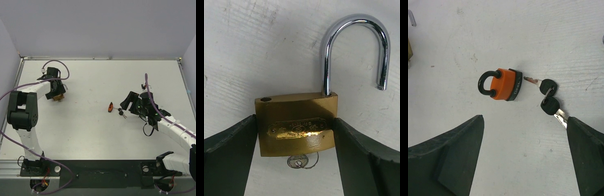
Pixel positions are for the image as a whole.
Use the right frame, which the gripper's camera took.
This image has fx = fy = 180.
The lateral shift required before the jaws line up with the orange padlock at (500, 83) is 33 millimeters to the left.
In the pointing direction, the distance still to close between the jaws and the orange padlock at (500, 83) is 82 millimeters.
